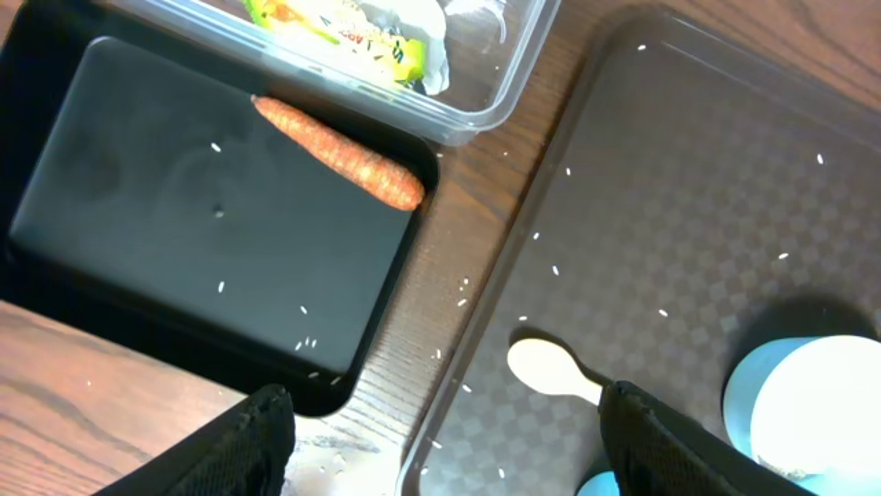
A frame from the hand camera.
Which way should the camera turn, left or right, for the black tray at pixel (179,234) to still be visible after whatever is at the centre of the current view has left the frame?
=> left
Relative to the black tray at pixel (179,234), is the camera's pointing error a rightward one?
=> yes
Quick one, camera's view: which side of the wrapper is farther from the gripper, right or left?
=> left
